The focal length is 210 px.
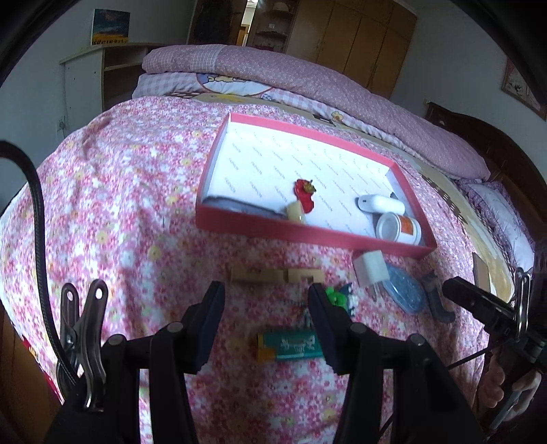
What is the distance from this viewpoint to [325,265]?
185 millimetres

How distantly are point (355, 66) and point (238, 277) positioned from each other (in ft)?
10.246

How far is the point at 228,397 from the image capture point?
108 millimetres

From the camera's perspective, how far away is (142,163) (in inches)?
7.26

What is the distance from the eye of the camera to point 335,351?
0.219 feet

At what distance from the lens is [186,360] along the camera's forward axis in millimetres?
63

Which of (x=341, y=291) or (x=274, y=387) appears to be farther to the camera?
(x=341, y=291)

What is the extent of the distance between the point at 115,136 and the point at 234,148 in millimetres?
200

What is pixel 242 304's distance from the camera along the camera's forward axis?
0.150 m

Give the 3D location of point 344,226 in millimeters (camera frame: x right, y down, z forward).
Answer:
(88, -8, 217)

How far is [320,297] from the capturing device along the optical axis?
9.8 cm

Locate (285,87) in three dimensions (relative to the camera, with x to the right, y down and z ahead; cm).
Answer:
(7.3, -51.0, 60.2)

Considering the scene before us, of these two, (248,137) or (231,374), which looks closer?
(231,374)

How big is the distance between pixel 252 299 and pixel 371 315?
11.2 centimetres

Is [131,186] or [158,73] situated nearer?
[131,186]

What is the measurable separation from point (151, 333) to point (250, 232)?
0.369 feet

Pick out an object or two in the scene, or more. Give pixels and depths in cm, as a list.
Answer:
- orange-labelled white bottle (398, 227): 18.5 cm
- red figurine (305, 195): 21.5 cm
- box (308, 236): 17.6 cm
- teal rectangular packet (291, 347): 13.0 cm
- bedspread (113, 191): 17.4 cm
